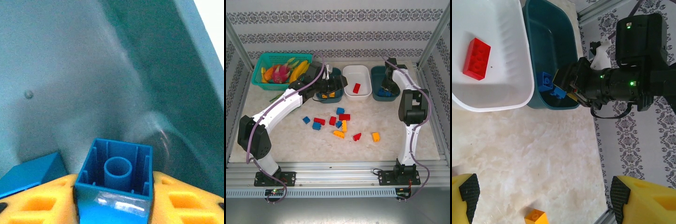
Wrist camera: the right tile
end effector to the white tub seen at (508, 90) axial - 290 millimeters.
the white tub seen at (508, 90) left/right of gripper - Left.
